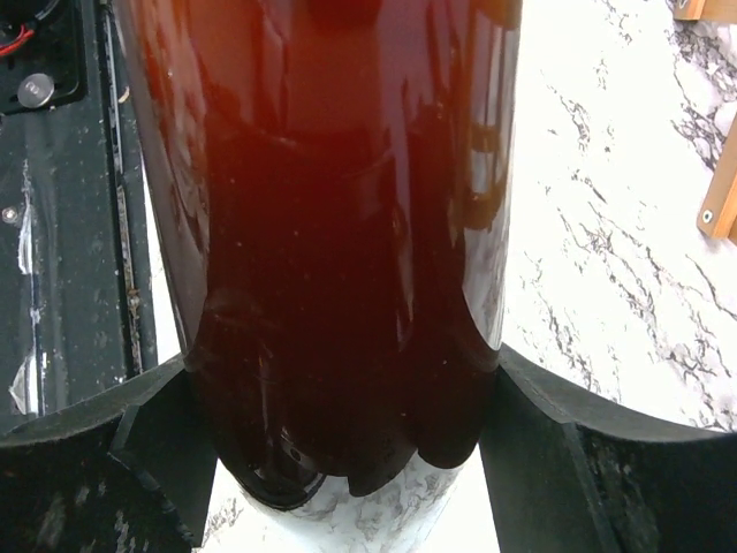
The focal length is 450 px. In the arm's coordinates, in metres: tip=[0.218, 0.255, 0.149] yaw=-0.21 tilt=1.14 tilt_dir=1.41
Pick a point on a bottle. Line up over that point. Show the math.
Bottle: pixel (326, 138)
Spot straight below the gripper: (354, 339)
Gap right in the picture ≈ 0.010 m (measured in the arm's xy plane; from this camera angle, the point appears left of the landing spot)
Gap up in the picture ≈ 0.015 m
Picture right, in the arm's axes = (cos(yaw), sin(yaw)) = (cos(-0.21), sin(-0.21)) = (0.978, -0.208)
Picture up, in the arm's axes = (-sin(yaw), cos(yaw)) = (0.208, 0.978)
Move = gap right × picture right + gap up × picture up = 0.010 × (0.978, -0.208) + 0.015 × (0.208, 0.978) = (0.013, 0.013) m
New position = tip + move = (0.218, 0.255) + (0.013, 0.013) = (0.231, 0.268) m
Length of the move = √(0.013² + 0.013²) = 0.018 m
Lined up before the move (within 0.02 m)? 0.018 < 0.02, so yes
